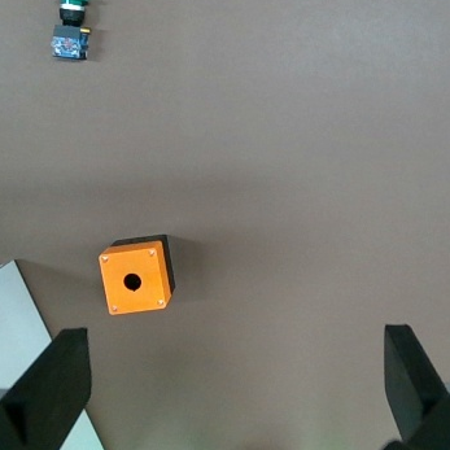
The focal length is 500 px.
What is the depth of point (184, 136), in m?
0.65
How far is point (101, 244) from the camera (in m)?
0.67
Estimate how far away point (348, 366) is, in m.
0.69
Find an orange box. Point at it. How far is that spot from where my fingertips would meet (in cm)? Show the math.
Where the fingertips would meet: at (237, 333), depth ≈ 16.4 cm
Orange box: at (135, 266), depth ≈ 60.8 cm
Ahead = object depth - fingertip depth = 60.8 - 16.4 = 44.4 cm
Right of the fingertips ≈ -15.3 cm
Down from the fingertips ≈ 8.0 cm
Total distance = sqrt(ahead^2 + right^2 + down^2) = sqrt(44.4^2 + (-15.3)^2 + 8.0^2) = 47.6 cm
